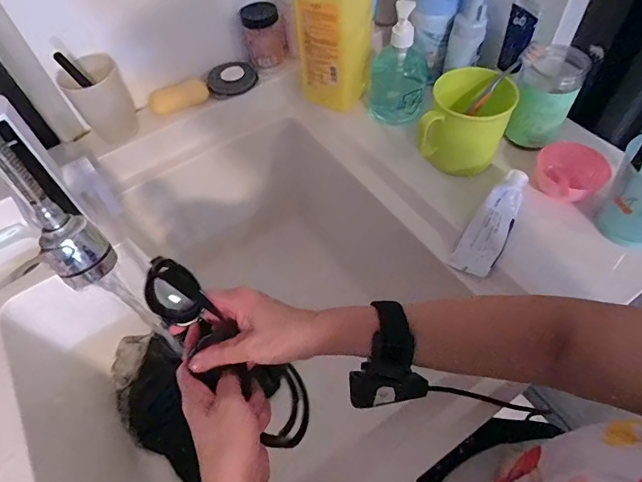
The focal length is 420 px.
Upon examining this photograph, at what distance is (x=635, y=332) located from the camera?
1.027ft

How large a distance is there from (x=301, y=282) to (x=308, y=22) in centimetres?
44.1

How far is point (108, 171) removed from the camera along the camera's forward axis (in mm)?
636

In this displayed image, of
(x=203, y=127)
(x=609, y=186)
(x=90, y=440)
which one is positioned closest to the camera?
(x=609, y=186)

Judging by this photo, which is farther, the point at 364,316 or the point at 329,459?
the point at 329,459

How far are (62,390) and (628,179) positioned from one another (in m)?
0.730

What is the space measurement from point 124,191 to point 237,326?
1.292 feet

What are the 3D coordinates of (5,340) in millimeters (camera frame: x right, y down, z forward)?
(-382, 120, 514)

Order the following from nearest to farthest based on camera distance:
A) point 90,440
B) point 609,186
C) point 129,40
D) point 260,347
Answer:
point 260,347, point 609,186, point 90,440, point 129,40

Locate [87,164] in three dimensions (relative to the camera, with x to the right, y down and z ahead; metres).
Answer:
(-0.310, -0.101, 0.563)

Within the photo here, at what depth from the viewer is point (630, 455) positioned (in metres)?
0.251

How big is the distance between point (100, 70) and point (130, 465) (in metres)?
0.560

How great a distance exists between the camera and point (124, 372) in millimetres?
699

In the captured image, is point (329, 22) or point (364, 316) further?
point (329, 22)

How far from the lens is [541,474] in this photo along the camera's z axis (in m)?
0.314

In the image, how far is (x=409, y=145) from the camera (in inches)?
24.86

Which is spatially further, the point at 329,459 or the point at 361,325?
the point at 329,459

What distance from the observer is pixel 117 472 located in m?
0.552

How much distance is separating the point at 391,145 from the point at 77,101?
452mm

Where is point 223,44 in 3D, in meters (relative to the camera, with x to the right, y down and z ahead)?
(-0.152, -0.304, 0.658)

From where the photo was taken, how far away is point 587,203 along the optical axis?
0.532 meters

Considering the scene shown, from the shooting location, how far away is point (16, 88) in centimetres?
58.0

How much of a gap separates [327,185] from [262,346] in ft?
1.261
